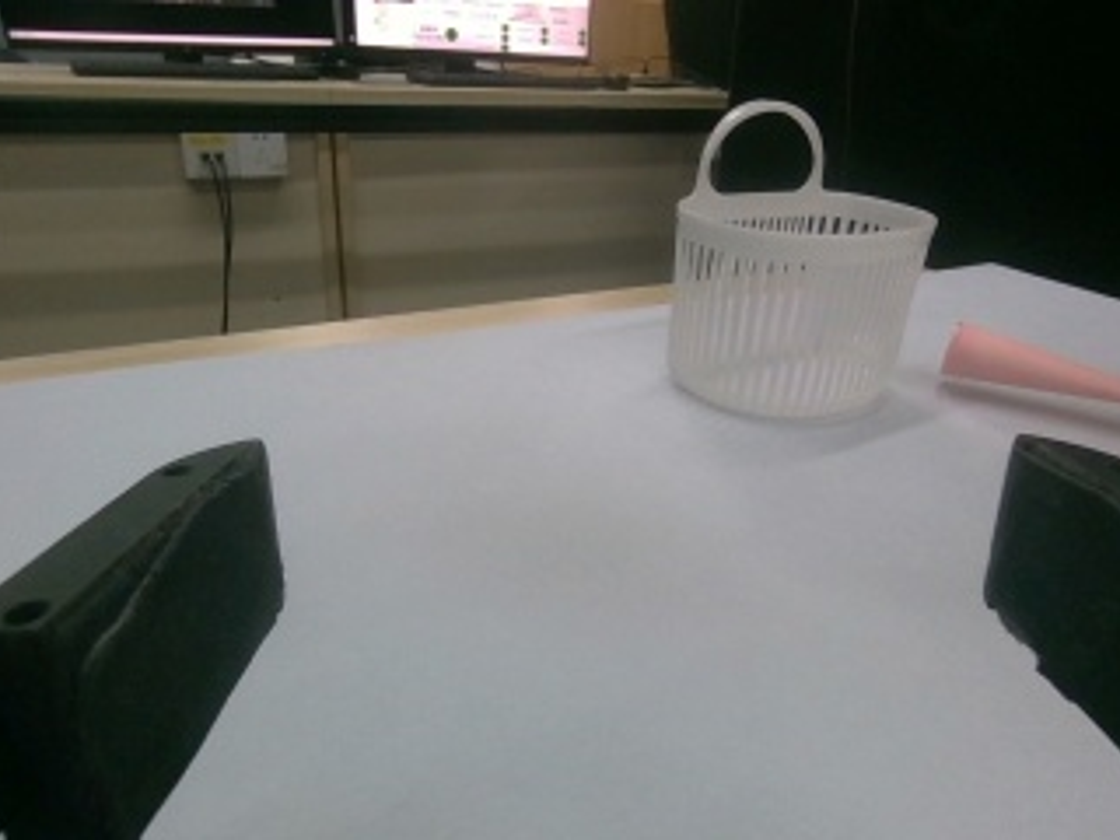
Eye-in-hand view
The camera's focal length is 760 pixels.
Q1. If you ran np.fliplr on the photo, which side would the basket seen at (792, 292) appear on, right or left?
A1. left

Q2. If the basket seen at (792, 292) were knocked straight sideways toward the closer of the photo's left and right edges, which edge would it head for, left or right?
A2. right

